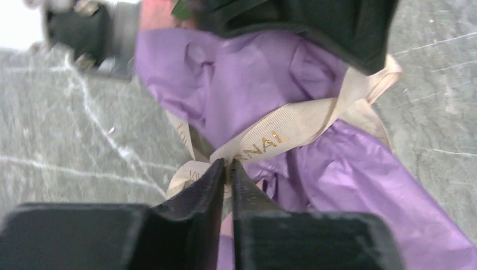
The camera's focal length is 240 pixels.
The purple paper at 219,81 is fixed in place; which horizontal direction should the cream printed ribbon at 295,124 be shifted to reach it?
Left.

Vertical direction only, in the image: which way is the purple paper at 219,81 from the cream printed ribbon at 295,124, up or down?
Up.

